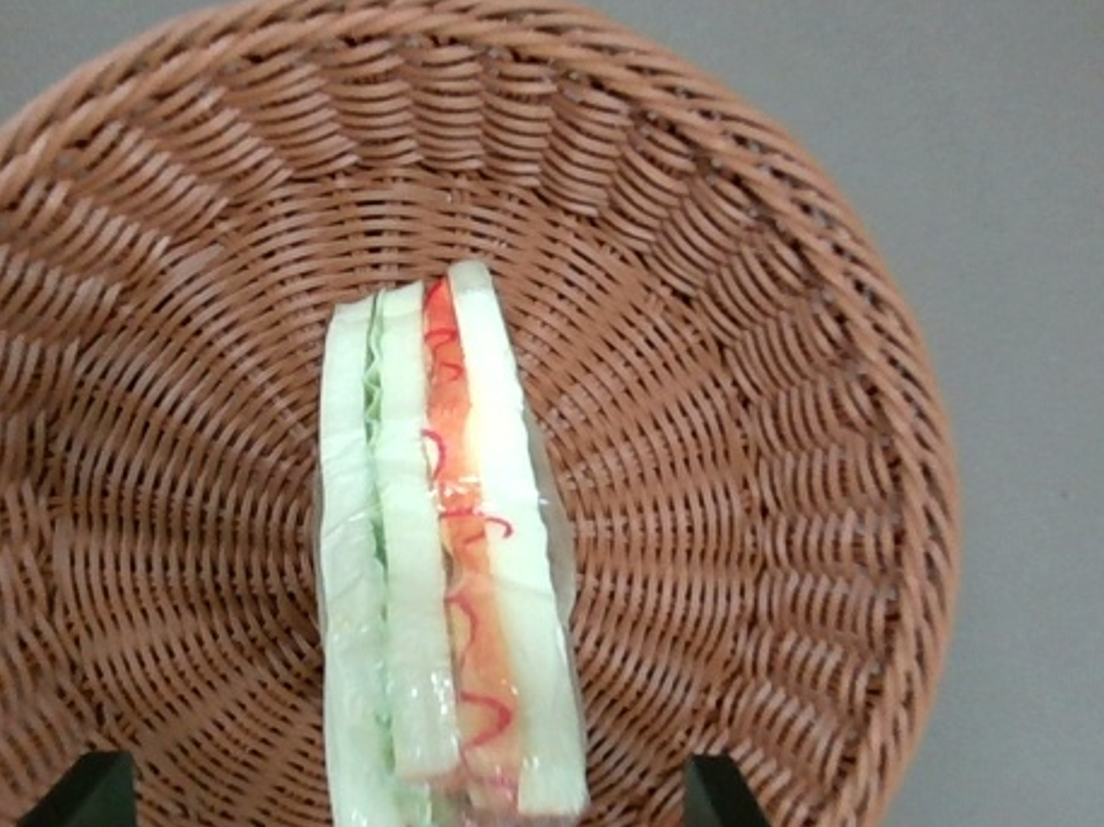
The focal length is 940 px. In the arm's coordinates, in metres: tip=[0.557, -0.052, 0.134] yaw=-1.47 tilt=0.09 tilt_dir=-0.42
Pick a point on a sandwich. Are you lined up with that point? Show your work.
Sandwich: at (439, 582)
Spot straight below the gripper: (418, 752)
Gap right in the picture ≈ 0.005 m
Gap up in the picture ≈ 0.027 m
Picture right, in the arm's axes = (cos(yaw), sin(yaw)) = (cos(-1.47), sin(-1.47)) = (0.101, -0.995)
Picture up, in the arm's axes = (-sin(yaw), cos(yaw)) = (0.995, 0.101)
Move = gap right × picture right + gap up × picture up = 0.005 × (0.101, -0.995) + 0.027 × (0.995, 0.101) = (0.027, -0.002) m
Goal = tip + move = (0.557, -0.052) + (0.027, -0.002) = (0.584, -0.054) m
Distance to move = √(0.027² + (-0.002)²) = 0.027 m
Lined up (within 0.02 m)? 0.027 ≥ 0.02, so no
